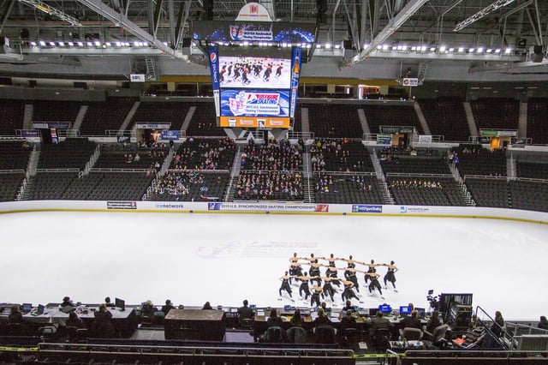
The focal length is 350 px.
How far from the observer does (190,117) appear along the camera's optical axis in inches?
1337

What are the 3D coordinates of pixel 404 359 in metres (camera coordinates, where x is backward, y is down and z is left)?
(-6.19, 3.08, -2.28)

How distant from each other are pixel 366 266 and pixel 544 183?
751 inches

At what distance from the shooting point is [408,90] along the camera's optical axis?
35.8 metres

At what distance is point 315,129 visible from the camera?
32.7 m

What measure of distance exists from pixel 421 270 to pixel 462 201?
12212 mm

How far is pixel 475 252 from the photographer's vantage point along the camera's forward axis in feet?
55.5

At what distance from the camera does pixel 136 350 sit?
6512 millimetres

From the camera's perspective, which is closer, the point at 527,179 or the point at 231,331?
the point at 231,331

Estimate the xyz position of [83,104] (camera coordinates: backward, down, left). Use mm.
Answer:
(-34531, -7622, 18534)

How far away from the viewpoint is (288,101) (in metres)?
14.6

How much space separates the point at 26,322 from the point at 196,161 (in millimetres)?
20626

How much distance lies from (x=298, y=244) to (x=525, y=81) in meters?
29.6

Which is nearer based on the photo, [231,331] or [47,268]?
[231,331]

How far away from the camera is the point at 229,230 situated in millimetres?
19875

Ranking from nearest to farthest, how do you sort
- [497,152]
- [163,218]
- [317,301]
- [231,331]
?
[231,331] < [317,301] < [163,218] < [497,152]

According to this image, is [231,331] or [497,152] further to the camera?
[497,152]

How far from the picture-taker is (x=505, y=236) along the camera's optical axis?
1942 centimetres

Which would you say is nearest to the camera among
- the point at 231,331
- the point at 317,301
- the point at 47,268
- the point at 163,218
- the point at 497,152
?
the point at 231,331

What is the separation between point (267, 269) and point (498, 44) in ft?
80.9

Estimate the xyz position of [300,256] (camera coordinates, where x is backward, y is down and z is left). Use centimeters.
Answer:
(-1611, 336, -119)

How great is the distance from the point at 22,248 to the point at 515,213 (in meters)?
28.5

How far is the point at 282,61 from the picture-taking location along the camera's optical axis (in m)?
14.1
